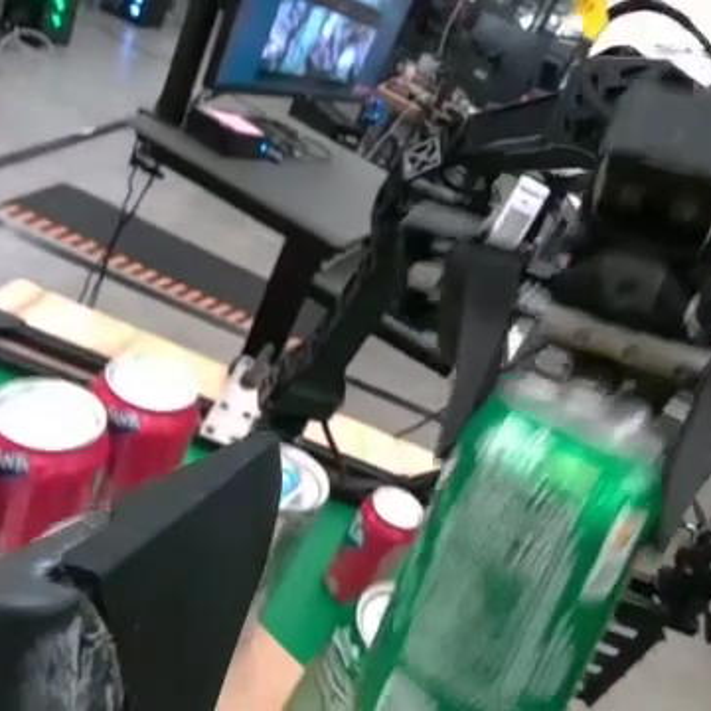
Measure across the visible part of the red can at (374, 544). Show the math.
Actual size ≈ 12.8 cm
Edge pixels: (346, 602), (402, 490)
Size in pixels = √((402 - 346)² + (602 - 490)²) = 125 px
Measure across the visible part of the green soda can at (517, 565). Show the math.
Actual size ≈ 5.9 cm
Edge pixels: (424, 524), (612, 607)
Size in pixels = √((612 - 424)² + (607 - 524)²) = 206 px
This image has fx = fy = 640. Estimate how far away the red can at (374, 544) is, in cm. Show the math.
Distance from the camera = focal length · actual size / size in pixels = 640 · 12.8 / 125 = 65.5 cm
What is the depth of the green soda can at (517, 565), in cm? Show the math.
Distance from the camera = focal length · actual size / size in pixels = 640 · 5.9 / 206 = 18.3 cm
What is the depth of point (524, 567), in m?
0.18
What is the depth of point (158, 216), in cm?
302.9
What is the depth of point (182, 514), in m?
0.07
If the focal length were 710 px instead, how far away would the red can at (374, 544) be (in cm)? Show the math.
Distance from the camera = focal length · actual size / size in pixels = 710 · 12.8 / 125 = 72.7 cm
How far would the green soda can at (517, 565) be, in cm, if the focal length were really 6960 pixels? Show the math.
Distance from the camera = focal length · actual size / size in pixels = 6960 · 5.9 / 206 = 199.3 cm
